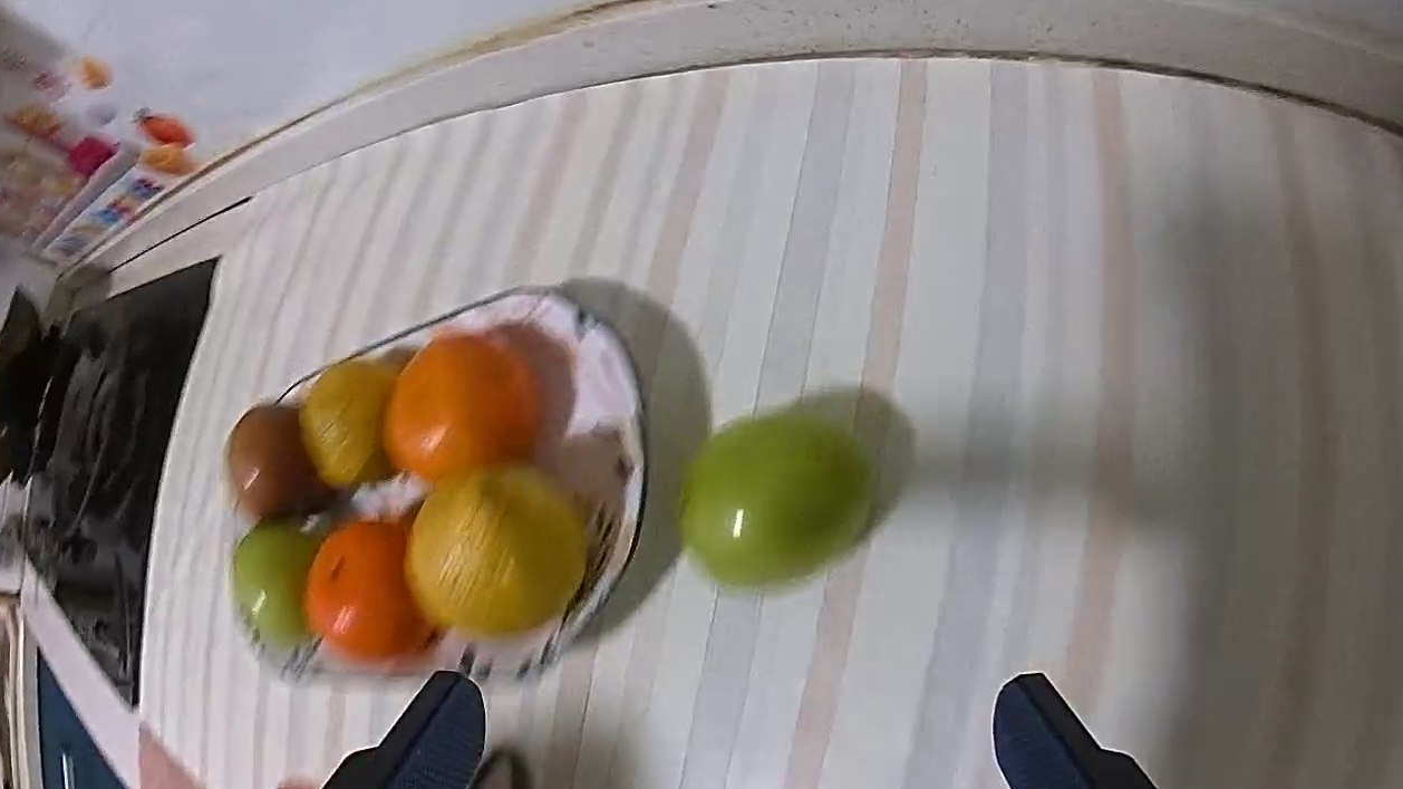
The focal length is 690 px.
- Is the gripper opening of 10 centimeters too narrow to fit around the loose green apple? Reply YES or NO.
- NO
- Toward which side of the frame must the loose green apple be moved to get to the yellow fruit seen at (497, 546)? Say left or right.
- left
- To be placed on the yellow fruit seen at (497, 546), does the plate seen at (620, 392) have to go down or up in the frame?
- down
